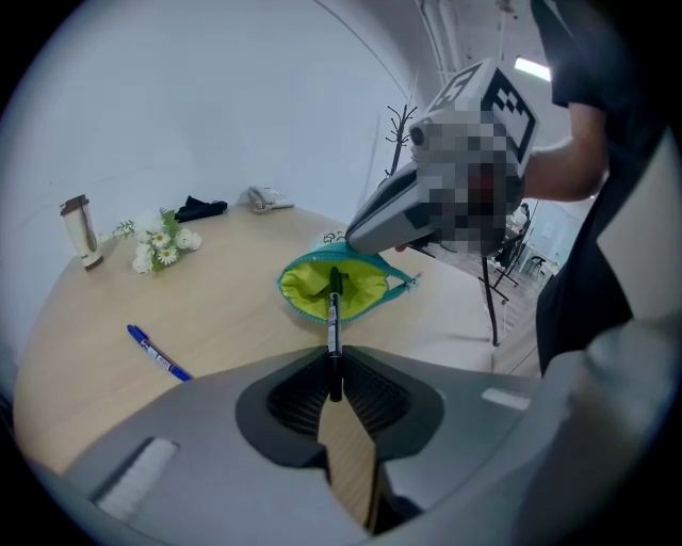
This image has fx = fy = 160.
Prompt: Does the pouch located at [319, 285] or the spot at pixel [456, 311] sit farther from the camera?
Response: the spot at pixel [456, 311]

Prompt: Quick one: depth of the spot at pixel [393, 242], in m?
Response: 0.125 m

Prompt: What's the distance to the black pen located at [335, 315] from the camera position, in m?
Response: 0.134 m

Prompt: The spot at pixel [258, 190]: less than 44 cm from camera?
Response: no

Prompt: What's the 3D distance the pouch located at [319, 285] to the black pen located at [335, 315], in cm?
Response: 3.4 cm

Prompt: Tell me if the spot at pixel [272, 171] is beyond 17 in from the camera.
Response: yes

